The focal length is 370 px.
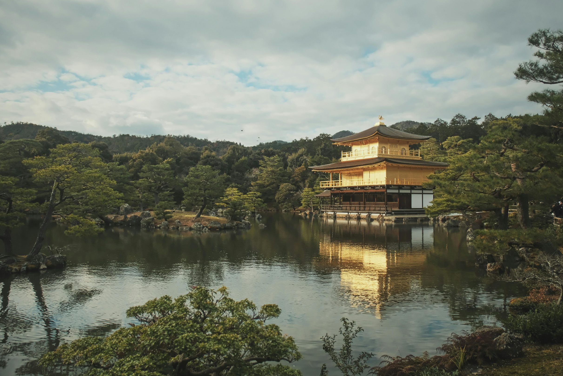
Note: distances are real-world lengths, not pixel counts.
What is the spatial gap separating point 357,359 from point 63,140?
168 ft

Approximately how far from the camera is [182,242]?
19.5m

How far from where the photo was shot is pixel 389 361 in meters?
5.98

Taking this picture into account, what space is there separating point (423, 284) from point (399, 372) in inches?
233

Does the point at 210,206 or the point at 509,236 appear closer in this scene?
the point at 509,236

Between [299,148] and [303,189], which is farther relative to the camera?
[299,148]

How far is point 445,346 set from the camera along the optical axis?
6.09 m

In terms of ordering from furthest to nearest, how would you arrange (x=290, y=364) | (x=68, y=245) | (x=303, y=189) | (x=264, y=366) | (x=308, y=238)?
1. (x=303, y=189)
2. (x=308, y=238)
3. (x=68, y=245)
4. (x=290, y=364)
5. (x=264, y=366)

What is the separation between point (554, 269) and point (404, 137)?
1207 inches

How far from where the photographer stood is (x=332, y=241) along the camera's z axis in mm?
19944

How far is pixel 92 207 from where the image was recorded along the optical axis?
1448cm

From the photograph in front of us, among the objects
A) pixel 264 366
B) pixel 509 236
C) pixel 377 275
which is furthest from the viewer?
pixel 377 275

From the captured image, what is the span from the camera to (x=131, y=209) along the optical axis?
31.4 m

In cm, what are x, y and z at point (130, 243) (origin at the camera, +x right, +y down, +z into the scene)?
(-788, 289, 1928)

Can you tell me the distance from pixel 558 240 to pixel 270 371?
29.3 feet

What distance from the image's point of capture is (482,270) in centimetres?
1215

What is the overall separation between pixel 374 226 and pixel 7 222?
22.5 m

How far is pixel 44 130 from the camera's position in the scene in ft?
154

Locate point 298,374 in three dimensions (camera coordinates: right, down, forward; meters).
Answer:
(0.19, 1.96, 3.87)

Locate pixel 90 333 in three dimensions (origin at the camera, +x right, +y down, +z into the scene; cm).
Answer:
(-377, 286, 728)

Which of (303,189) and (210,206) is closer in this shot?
(210,206)

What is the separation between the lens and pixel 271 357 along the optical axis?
4.01m

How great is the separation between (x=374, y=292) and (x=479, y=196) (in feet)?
13.8
